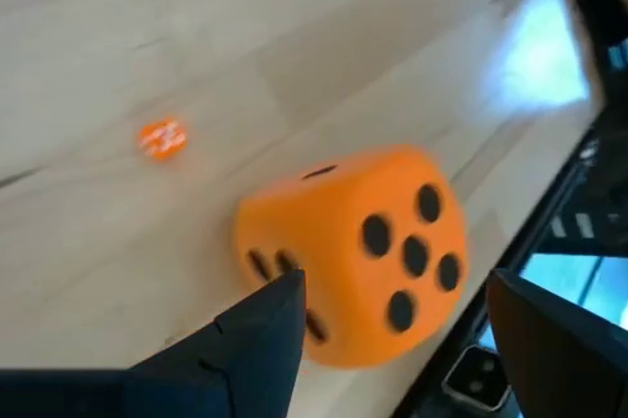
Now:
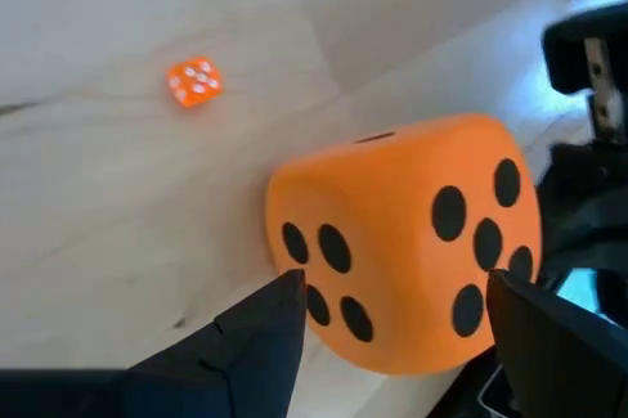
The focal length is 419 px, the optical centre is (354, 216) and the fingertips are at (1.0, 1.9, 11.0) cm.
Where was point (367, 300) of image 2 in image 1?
[319, 308]
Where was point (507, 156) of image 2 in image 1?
[425, 182]
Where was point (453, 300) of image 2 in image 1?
[387, 305]
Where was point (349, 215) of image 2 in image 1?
[299, 240]
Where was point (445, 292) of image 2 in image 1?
[379, 299]
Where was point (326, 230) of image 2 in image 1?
[280, 258]
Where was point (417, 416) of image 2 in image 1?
[389, 404]
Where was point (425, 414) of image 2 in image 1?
[396, 402]
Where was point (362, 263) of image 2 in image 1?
[312, 279]
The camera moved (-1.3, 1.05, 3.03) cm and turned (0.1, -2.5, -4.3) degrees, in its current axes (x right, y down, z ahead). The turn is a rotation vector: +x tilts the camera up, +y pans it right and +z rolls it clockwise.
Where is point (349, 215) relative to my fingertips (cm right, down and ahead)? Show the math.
Same point in image 1: (299, 240)
Lens distortion: small
Without the rotation = (299, 240) rotated by (-0.1, 2.5, 4.3) degrees = (316, 237)
Shift in x = 316 − 349 = -33 px
Pixels from centre = 316 − 354 = -38 px
Depth = (focal length × move right − pixels from centre × move ahead) ÷ shift = (419 × (-1.3) − (-38) × 3.03) ÷ (-33) = (-544.7 − (-115.14)) ÷ (-33) = -429.56 ÷ (-33) = 13.0 cm
Right of the camera = (x − centre x) × depth ÷ focal length = (349 − 354) × 13.0 ÷ 419 = -0.2 cm
Down from the camera = (y − centre y) × depth ÷ focal length = (215 − 216) × 13.0 ÷ 419 = 0.0 cm
From the fingertips = (right, down, depth) − fingertips = (-0.2, 0.0, 13.0) − (1.0, 1.9, 11.0) = (-1.2, -1.9, 2.0) cm
Between the fingers? no
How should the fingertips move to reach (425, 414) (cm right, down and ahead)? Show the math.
Same point in image 1: (396, 402)
Lens distortion: small
Without the rotation = (396, 402) rotated by (-0.1, 2.5, 4.3) degrees = (400, 407)
Shift in x = 400 − 425 = -25 px
Pixels from centre = 400 − 354 = 46 px
Depth = (focal length × move right − pixels from centre × move ahead) ÷ shift = (419 × (-1.3) − 46 × 3.03) ÷ (-25) = (-544.7 − 139.38) ÷ (-25) = -684.08 ÷ (-25) = 27.4 cm
Right of the camera ≈ 4.7 cm
Down from the camera ≈ 13.1 cm
From the fingertips = (right, down, depth) − fingertips = (4.7, 13.1, 27.4) − (1.0, 1.9, 11.0) = (3.7, 11.2, 16.4) cm
Between the fingers? no
